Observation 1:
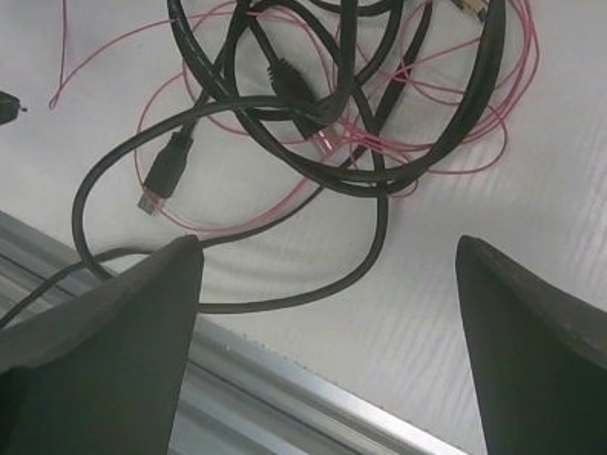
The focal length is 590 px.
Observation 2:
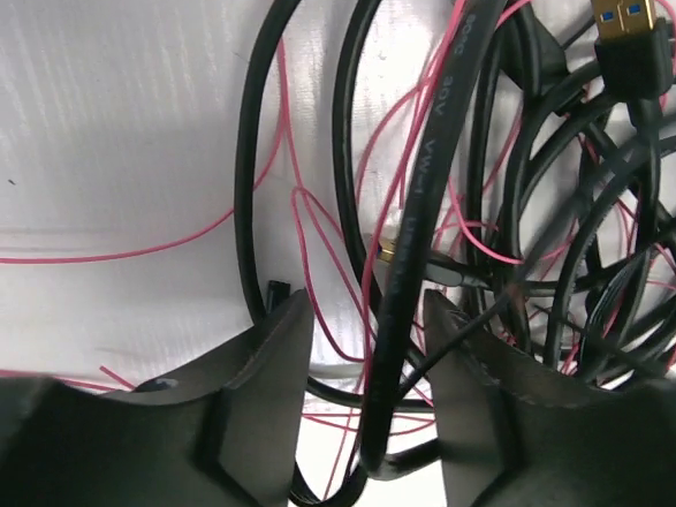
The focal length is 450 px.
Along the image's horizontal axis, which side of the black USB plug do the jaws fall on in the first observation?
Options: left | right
right
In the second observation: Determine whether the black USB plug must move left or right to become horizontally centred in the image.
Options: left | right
left
